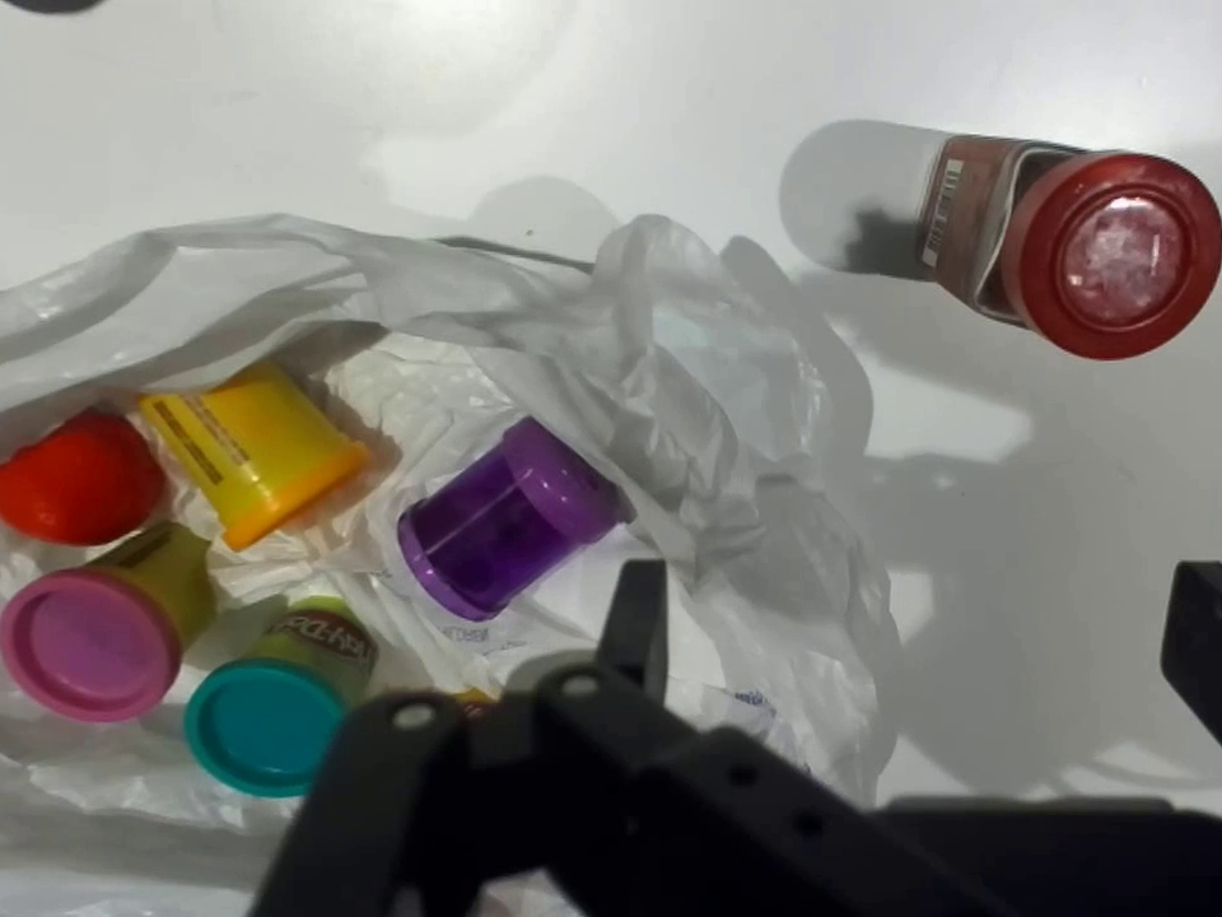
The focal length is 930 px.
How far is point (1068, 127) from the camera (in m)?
0.289
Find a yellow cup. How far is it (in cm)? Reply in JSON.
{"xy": [256, 445], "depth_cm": 27.6}
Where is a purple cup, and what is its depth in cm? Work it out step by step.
Position in the image: (504, 517)
Opposite edges: (464, 469), (547, 574)
Apparent span = √((547 − 464)² + (574 − 469)²) = 134 px
Physical span ≈ 4.2 cm
Depth = focal length × physical span ÷ apparent span = 930 × 4.2 ÷ 134 = 29.1 cm
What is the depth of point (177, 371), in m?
0.254
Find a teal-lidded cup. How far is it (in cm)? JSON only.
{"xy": [266, 726], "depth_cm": 30.0}
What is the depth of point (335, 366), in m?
0.306
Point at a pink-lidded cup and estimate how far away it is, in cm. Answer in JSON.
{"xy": [91, 645], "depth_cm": 28.7}
